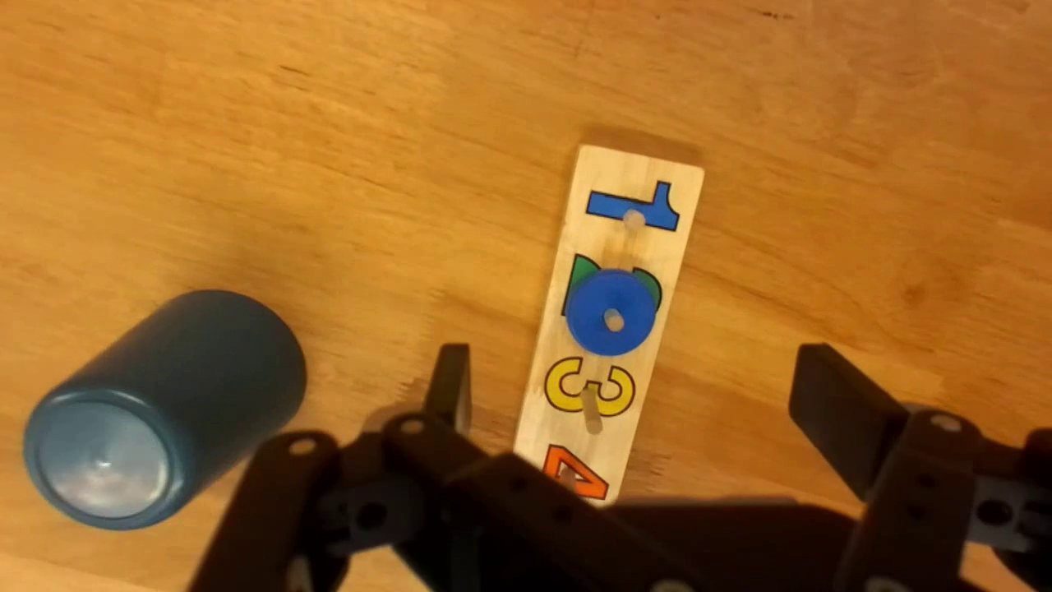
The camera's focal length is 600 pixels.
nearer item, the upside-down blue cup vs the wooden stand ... the upside-down blue cup
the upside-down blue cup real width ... 61 millimeters
